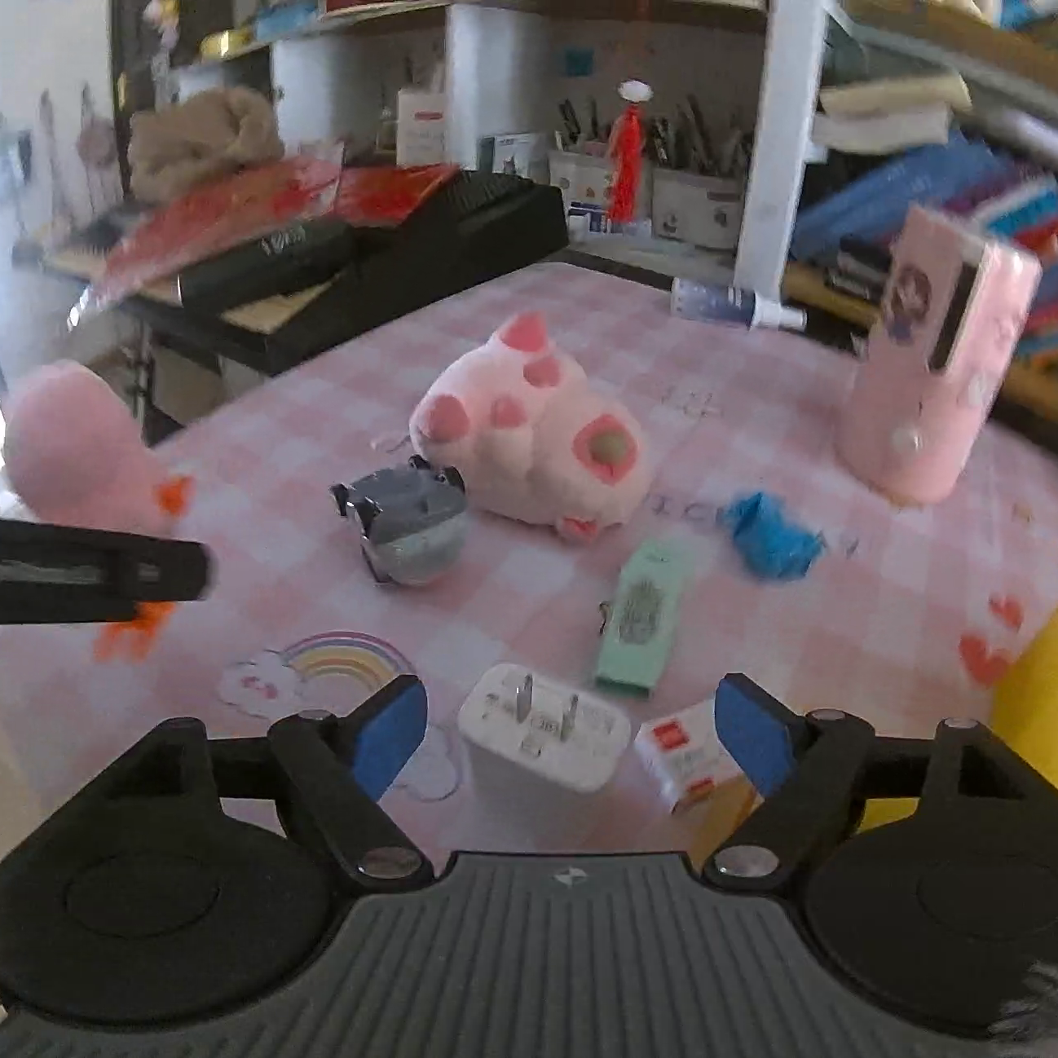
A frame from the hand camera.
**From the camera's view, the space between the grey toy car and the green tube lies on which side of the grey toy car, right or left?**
right

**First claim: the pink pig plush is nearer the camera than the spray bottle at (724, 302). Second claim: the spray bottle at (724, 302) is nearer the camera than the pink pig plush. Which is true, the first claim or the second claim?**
the first claim

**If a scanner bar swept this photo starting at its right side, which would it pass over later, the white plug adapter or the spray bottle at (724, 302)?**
the white plug adapter

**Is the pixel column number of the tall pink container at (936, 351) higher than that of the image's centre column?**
yes

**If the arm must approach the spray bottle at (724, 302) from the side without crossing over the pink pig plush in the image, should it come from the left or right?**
right

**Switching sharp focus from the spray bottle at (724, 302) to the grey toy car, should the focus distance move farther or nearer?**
nearer

